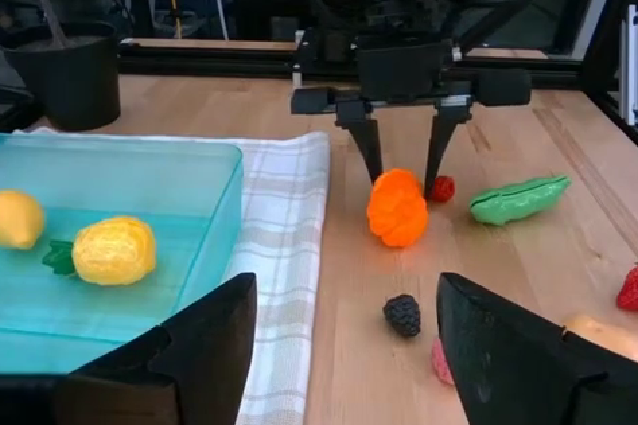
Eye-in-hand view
Putting the yellow lemon at pixel (11, 215) into the spot the yellow toy pineapple at pixel (109, 254) currently occupies means moving it which way in the image, left or right?
=> Right.
To slide the yellow lemon at pixel (11, 215) away from the yellow toy pineapple at pixel (109, 254), which way should I push it, right or left, from the camera's view?
=> Left.
